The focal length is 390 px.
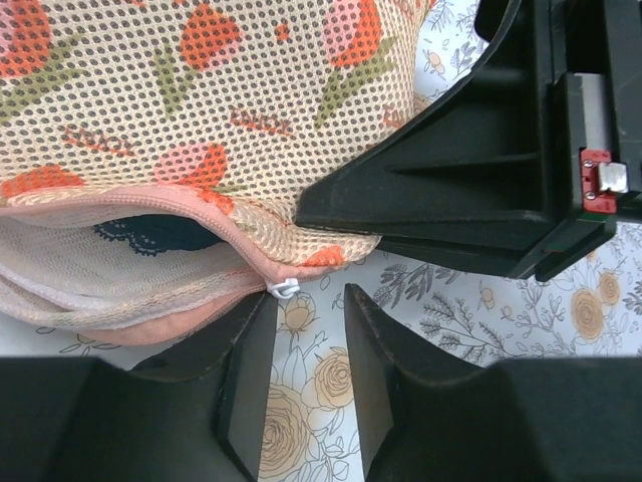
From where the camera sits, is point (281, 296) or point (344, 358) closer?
point (281, 296)

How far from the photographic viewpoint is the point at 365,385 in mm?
86

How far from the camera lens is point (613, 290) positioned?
0.319 m

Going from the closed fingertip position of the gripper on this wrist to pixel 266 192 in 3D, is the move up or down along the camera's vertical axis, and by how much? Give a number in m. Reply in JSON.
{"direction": "up", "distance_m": 0.037}

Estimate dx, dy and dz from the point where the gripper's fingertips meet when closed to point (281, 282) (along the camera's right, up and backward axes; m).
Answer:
(-0.009, 0.005, 0.017)

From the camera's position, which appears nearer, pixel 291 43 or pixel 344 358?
pixel 291 43

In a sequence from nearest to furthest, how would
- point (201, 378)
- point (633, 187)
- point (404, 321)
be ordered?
point (201, 378), point (633, 187), point (404, 321)

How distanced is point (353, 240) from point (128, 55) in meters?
0.098

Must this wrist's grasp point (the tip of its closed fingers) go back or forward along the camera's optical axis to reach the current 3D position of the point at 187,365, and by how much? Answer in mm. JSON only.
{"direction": "back", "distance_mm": 76}

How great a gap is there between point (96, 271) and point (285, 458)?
0.378 ft

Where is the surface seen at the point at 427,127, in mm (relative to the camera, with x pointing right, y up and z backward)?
(42, 43, -145)

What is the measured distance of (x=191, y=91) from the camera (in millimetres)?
135

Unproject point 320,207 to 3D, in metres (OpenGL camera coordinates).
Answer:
(0.003, 0.013, -0.139)

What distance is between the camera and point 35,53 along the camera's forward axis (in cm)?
12.1

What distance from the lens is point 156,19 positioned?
0.427ft

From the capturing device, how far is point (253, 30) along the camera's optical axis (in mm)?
134

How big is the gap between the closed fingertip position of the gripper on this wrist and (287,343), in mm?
50

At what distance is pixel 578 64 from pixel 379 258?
124mm

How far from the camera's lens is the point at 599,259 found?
1.045 ft

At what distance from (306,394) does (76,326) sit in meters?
0.104

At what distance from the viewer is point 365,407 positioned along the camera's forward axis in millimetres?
82

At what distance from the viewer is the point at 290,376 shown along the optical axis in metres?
0.186

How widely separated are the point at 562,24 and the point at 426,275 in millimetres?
138

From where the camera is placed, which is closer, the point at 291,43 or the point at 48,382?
the point at 48,382

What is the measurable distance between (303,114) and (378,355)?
0.318 feet

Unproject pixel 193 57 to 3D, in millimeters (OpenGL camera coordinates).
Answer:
(-42, 65, -136)

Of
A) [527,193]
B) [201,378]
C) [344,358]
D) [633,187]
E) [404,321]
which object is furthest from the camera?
[404,321]
